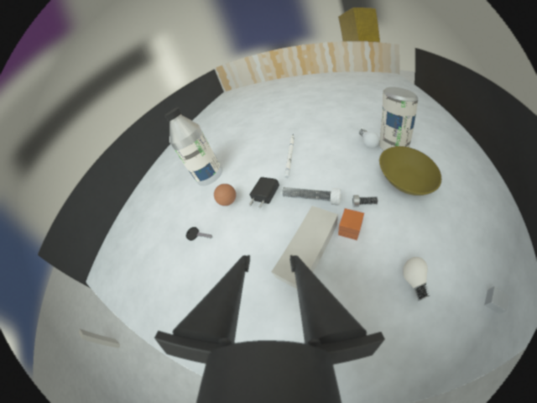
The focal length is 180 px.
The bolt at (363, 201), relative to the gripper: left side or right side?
Right.
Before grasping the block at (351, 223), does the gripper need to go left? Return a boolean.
False
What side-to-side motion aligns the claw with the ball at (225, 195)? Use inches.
Left by 3 inches.
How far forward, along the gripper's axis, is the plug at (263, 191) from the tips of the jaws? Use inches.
6 inches.
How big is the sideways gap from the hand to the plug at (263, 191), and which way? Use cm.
Left by 1 centimetre.
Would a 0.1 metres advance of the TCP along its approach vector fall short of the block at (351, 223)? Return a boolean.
False
